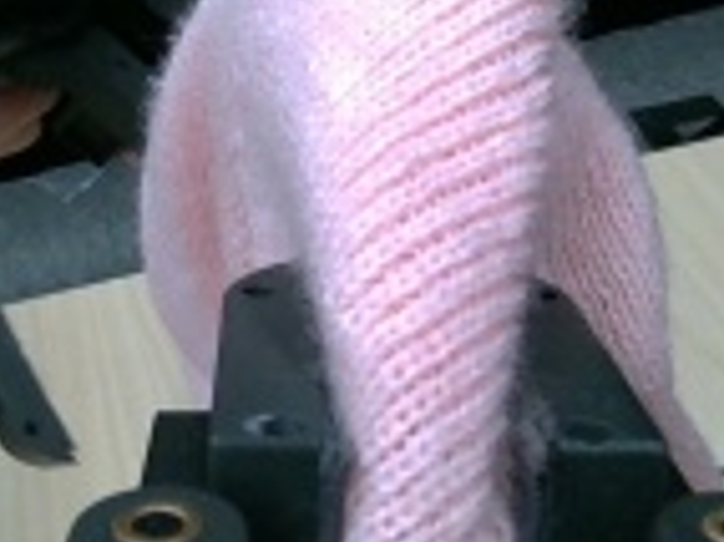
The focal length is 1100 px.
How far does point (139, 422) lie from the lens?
53.0 cm

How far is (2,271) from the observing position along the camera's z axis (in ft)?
4.636

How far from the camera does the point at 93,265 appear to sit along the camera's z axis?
4.636ft

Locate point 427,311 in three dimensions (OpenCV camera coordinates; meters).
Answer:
(0.005, 0.003, 0.083)

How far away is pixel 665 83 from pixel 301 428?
158.0 centimetres

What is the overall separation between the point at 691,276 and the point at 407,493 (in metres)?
0.533

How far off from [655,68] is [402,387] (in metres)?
1.597

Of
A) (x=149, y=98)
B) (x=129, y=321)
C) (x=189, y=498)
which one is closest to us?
(x=189, y=498)

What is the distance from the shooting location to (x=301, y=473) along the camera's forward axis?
78 millimetres

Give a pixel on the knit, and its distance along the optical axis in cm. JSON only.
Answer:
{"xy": [422, 422], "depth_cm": 8.1}

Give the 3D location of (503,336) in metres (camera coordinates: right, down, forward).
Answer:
(0.011, 0.005, 0.084)

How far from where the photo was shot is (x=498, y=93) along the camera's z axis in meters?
0.084

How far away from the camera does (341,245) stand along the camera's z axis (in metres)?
0.086

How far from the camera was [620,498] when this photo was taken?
80mm

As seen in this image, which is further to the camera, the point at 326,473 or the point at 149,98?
the point at 149,98

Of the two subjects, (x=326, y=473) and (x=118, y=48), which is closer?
(x=326, y=473)

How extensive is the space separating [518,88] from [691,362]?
49.4 centimetres

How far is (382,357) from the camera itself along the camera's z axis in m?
0.083
